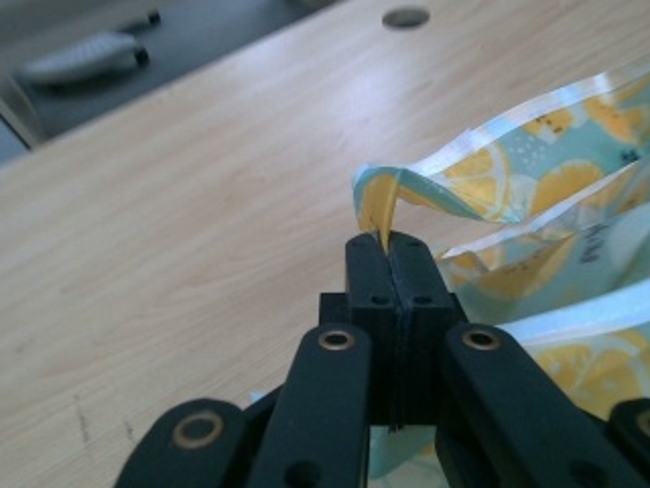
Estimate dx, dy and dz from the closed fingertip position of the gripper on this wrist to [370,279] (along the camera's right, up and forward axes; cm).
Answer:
(-0.4, 0.0, -2.3)

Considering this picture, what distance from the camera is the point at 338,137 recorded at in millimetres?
348

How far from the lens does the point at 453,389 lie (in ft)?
0.220

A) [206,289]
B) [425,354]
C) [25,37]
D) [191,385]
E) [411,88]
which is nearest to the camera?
[425,354]

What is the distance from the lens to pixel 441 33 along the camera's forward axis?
0.420 m

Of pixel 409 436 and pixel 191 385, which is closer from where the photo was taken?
pixel 409 436

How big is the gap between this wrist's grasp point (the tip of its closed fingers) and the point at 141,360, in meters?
0.192

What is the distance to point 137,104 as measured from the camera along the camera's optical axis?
42.5 cm

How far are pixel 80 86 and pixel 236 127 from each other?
1.586 m

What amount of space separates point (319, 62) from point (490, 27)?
16.6 cm

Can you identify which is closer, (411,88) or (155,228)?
(155,228)

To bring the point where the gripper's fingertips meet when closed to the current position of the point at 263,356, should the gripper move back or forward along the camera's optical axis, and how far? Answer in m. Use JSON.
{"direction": "forward", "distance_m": 0.129}

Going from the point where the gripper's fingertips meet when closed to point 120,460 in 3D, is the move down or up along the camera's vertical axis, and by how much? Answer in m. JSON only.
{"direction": "down", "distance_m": 0.100}

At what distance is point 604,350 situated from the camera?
9.7cm

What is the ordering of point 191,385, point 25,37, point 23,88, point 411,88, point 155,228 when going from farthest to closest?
point 23,88 > point 25,37 > point 411,88 > point 155,228 > point 191,385

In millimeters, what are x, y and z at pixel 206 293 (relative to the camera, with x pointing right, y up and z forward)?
(-73, -31, 275)

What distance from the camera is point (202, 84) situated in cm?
42.9

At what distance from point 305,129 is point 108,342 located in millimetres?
212

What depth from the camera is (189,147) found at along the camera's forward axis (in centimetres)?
37.0

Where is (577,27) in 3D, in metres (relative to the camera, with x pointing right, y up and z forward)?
(0.230, 0.197, 0.392)

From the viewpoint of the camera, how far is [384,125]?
34.8 centimetres

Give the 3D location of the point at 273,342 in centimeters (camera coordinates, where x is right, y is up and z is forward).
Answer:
(-2.9, -5.5, 24.6)

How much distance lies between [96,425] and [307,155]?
22.2cm

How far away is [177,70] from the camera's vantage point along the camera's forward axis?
63.63 inches

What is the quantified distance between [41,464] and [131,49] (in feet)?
5.686

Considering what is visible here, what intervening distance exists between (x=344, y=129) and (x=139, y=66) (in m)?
1.612

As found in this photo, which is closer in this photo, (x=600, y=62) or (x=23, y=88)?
(x=600, y=62)
